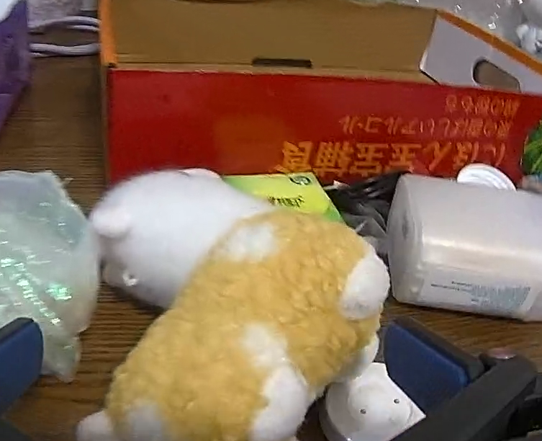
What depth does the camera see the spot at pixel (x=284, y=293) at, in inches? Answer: Roughly 6.0 in from the viewpoint.
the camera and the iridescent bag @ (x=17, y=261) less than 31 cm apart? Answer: Yes
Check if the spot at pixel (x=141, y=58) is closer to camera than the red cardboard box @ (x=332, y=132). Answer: No
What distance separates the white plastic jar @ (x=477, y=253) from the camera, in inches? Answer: The white plastic jar @ (x=477, y=253) sits about 8.6 in away.
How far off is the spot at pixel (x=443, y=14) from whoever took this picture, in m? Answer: Around 0.491 m.
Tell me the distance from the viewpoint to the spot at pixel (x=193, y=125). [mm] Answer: I'd estimate 250 mm.
